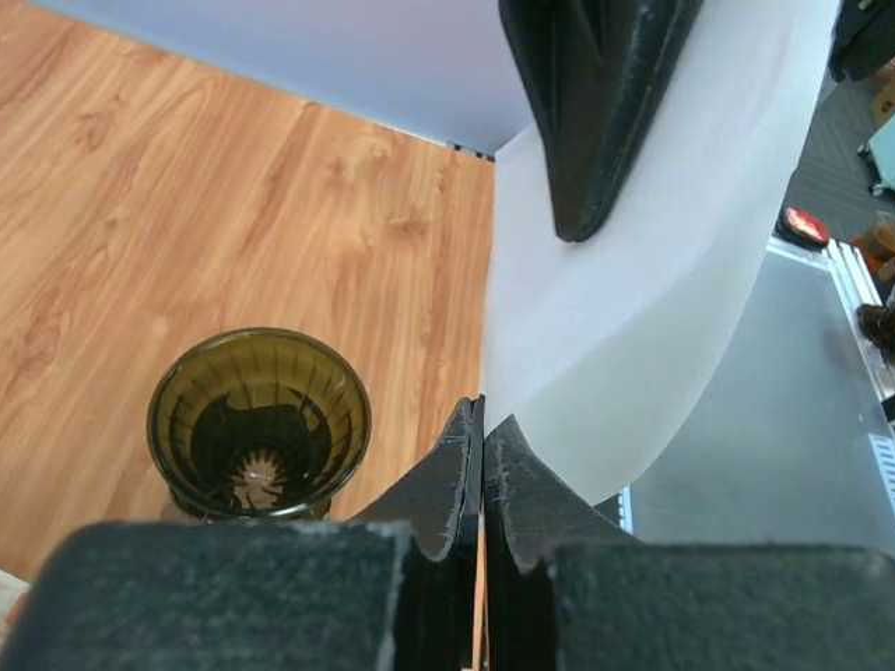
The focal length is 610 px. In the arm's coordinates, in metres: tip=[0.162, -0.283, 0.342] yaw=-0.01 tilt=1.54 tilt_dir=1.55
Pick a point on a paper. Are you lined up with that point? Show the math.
Paper: pixel (610, 308)
Going straight down, the gripper lands at: (482, 411)
Error right in the picture ≈ 0.015 m
Error up in the picture ≈ 0.004 m
Picture right, in the arm's axes = (cos(yaw), sin(yaw)) = (cos(-0.01), sin(-0.01)) = (1.000, -0.010)
Picture up, in the arm's axes = (-sin(yaw), cos(yaw)) = (0.010, 1.000)
Move = error right * picture right + error up * picture up = 0.015 * (1.000, -0.010) + 0.004 * (0.010, 1.000) = (0.015, 0.004) m
New position = tip + move = (0.162, -0.283) + (0.015, 0.004) = (0.177, -0.279) m
Distance to move = sqrt(0.015^2 + 0.004^2) = 0.016 m
Lined up (within 0.02 m)? 0.016 < 0.02, so yes
